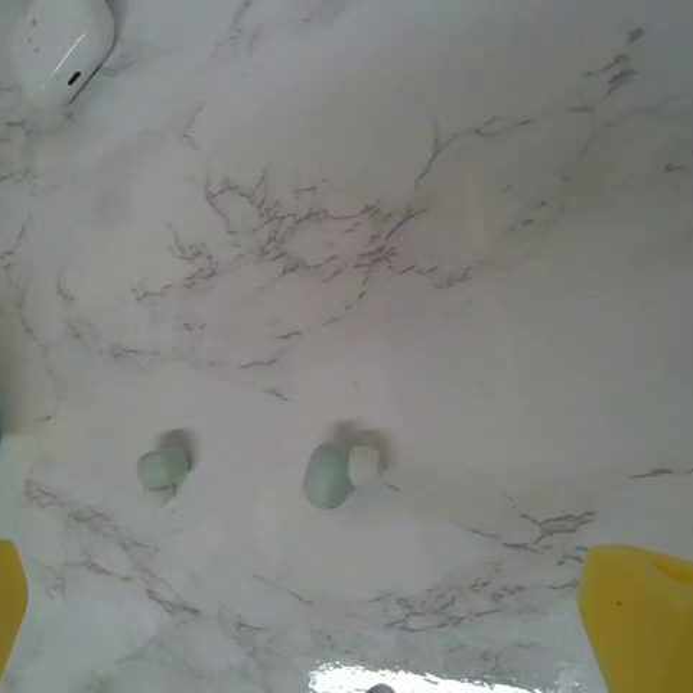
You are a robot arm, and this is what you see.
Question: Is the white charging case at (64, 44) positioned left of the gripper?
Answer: Yes

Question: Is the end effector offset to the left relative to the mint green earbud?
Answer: No

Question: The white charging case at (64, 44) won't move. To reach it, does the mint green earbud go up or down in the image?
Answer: Up

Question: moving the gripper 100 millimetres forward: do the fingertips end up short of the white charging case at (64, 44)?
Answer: Yes

